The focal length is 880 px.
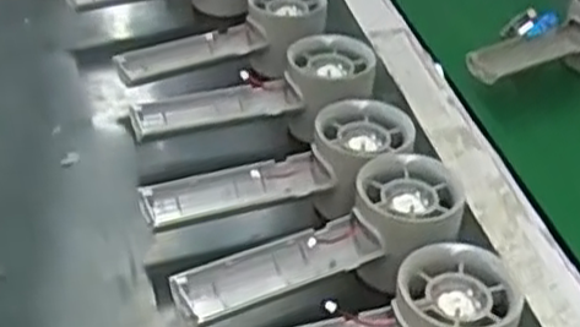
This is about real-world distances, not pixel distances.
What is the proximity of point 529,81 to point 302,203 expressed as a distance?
32.0 cm

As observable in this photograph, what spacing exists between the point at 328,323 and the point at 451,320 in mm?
59

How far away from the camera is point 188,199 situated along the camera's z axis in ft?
1.618

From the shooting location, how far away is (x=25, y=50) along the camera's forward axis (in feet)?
2.261

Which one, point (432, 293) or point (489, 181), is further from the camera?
point (489, 181)

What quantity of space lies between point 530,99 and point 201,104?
0.324 metres

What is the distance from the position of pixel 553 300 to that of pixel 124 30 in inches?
15.38

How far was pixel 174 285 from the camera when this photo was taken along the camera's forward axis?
17.13 inches

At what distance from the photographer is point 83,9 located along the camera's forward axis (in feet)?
2.212

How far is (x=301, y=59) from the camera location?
1.878ft

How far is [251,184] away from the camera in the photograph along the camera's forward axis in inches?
19.50

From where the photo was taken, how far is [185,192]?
0.496 metres

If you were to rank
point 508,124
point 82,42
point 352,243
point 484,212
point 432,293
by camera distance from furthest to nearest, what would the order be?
point 508,124, point 82,42, point 484,212, point 352,243, point 432,293

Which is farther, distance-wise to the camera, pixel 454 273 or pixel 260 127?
pixel 260 127

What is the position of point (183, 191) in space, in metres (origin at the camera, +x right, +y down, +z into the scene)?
(-0.060, 0.016, 0.496)

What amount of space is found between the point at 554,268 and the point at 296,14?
267 millimetres

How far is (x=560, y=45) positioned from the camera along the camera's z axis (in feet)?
2.181

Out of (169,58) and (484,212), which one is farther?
(169,58)

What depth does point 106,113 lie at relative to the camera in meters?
0.591

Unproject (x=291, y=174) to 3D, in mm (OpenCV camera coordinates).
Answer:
(1, 6, 499)

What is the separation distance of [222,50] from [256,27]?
0.116 ft

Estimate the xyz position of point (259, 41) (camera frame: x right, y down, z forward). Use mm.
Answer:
(-22, -88, 632)

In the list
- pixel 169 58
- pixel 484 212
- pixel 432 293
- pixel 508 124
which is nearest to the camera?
pixel 432 293
